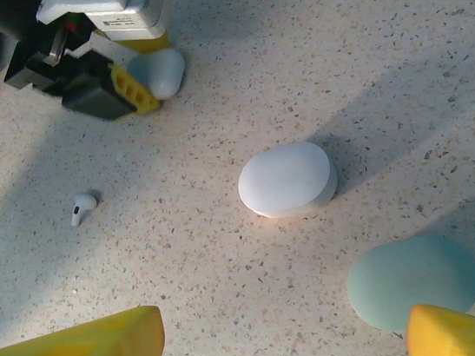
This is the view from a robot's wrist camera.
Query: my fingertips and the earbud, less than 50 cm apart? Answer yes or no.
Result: Yes.
